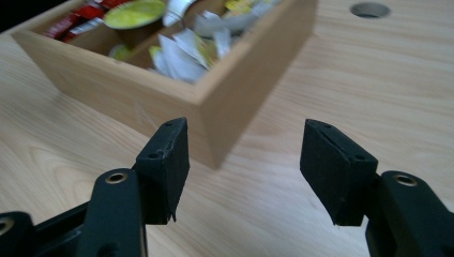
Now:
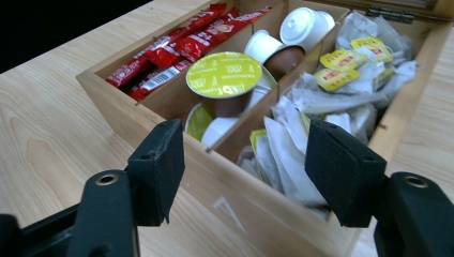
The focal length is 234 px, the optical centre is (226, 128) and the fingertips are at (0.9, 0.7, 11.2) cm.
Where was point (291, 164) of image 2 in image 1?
[180, 63]
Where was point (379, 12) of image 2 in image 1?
out of view
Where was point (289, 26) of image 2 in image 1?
out of view
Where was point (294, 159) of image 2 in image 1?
[183, 60]
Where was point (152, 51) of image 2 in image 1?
[80, 9]
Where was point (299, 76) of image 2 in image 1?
[200, 13]
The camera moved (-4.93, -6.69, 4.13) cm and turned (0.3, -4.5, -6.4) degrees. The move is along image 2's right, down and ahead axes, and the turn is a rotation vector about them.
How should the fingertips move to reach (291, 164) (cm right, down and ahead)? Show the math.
Match in image 1: (180, 63)
Lens distortion: small
With the camera's turn undone = (180, 63) rotated by (-0.3, 4.5, 6.4) degrees = (206, 61)
Disparity in y = 61 - 164 = -103 px
Pixels from centre = 61 - 128 = -67 px
Depth = (focal length · move down - pixels from centre · move ahead) / disparity = (234 · (-6.69) - (-67) · 4.13) / (-103) = (-1565.46 - (-276.71)) / (-103) = -1288.75 / (-103) = 12.5 cm
Right of the camera = (x - centre x) · depth / focal length = (291 - 226) · 12.5 / 234 = 3.5 cm
Down from the camera = (y - centre y) · depth / focal length = (164 - 128) · 12.5 / 234 = 1.9 cm
From the fingertips = (right, down, depth) - fingertips = (3.5, 1.9, 12.5) - (0.9, 0.7, 11.2) = (2.6, 1.2, 1.3) cm
Between the fingers? maybe
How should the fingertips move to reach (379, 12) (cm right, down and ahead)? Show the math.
Match in image 1: out of view, so can't triangulate
Estimated depth ≈ 21.4 cm
Right of the camera ≈ 14.2 cm
Down from the camera ≈ -10.8 cm
From the fingertips = (right, down, depth) - fingertips = (14.2, -10.8, 21.4) - (0.9, 0.7, 11.2) = (13.3, -11.5, 10.2) cm
Between the fingers? no
